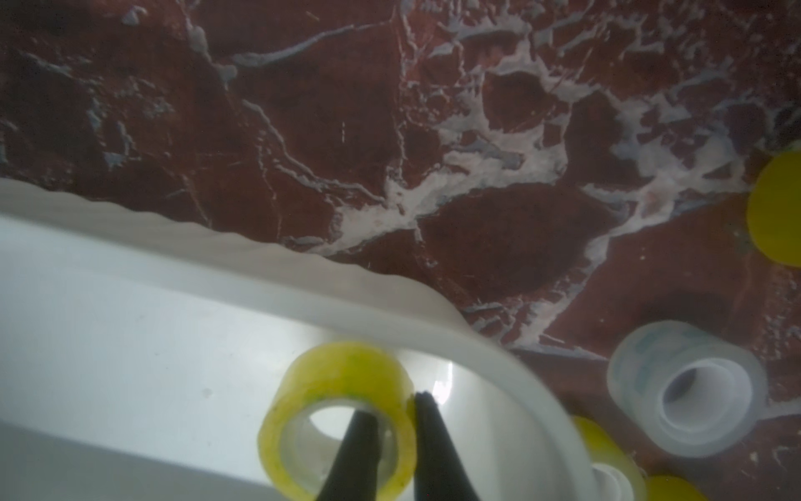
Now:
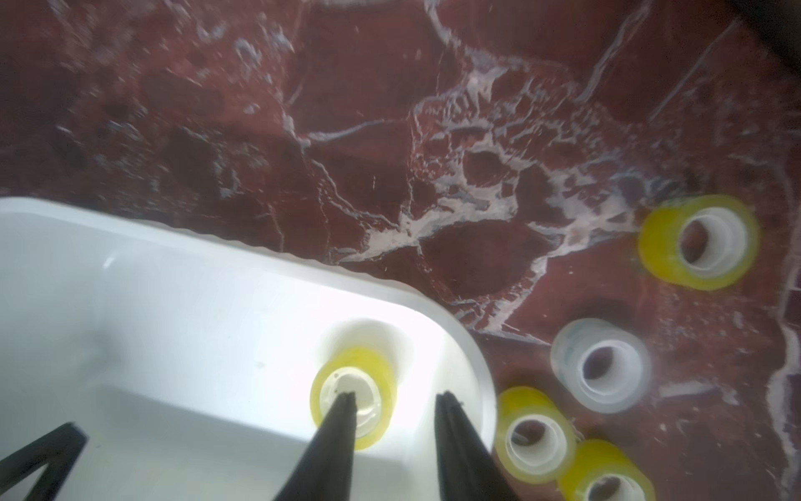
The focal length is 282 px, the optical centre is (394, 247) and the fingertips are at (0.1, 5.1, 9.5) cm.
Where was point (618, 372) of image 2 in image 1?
[712, 398]
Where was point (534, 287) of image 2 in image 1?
[587, 282]
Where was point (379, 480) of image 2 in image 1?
out of view
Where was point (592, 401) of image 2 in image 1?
[674, 442]
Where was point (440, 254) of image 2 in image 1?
[449, 239]
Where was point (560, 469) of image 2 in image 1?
out of view
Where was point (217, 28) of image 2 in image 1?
out of view
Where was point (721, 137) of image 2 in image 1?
out of view
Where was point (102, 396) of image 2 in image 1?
out of view
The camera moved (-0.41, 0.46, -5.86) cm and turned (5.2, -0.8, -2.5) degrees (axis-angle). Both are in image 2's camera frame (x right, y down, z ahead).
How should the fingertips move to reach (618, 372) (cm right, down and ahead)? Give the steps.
In image 1: (712, 398)
Lens distortion: small
With the camera's turn undone = (712, 398) rotated by (-5.2, 0.8, 2.5) degrees = (732, 451)
Parallax in x = 732 − 618 = 114 px
Pixels from centre = 732 − 394 = 338 px
Depth = (focal length × move right − pixels from centre × move ahead) ÷ parallax = (282 × (-0.41) − 338 × (-5.86)) ÷ 114 = (-115.62 − (-1980.68)) ÷ 114 = 1865.06 ÷ 114 = 16.4 cm
Right of the camera ≈ 13.2 cm
Down from the camera ≈ 6.8 cm
From the fingertips = (right, down, depth) − fingertips = (13.2, 6.8, 16.4) − (0.1, 5.1, 9.5) = (13.1, 1.7, 6.9) cm
Between the fingers? no
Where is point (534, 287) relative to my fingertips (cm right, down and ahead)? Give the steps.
In image 1: (587, 282)
Lens distortion: small
With the camera's turn undone = (587, 282) rotated by (-5.2, 0.8, 2.5) degrees = (594, 318)
Parallax in x = 594 − 534 = 60 px
Pixels from centre = 594 − 394 = 200 px
Depth = (focal length × move right − pixels from centre × move ahead) ÷ parallax = (282 × (-0.41) − 200 × (-5.86)) ÷ 60 = (-115.62 − (-1172)) ÷ 60 = 1056.38 ÷ 60 = 17.6 cm
Right of the camera = (x − centre x) × depth ÷ focal length = (534 − 394) × 17.6 ÷ 282 = 8.7 cm
Down from the camera = (y − centre y) × depth ÷ focal length = (287 − 247) × 17.6 ÷ 282 = 2.5 cm
From the fingertips = (right, down, depth) − fingertips = (8.7, 2.5, 17.6) − (0.1, 5.1, 9.5) = (8.6, -2.6, 8.1) cm
Between the fingers? no
